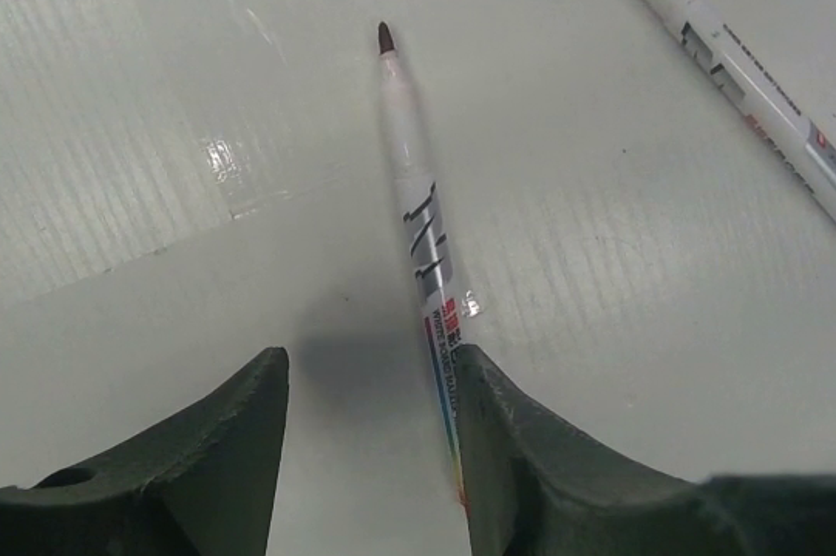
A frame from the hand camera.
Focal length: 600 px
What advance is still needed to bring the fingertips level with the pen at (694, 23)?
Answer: 0.053 m
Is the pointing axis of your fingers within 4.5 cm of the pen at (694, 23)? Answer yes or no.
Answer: no
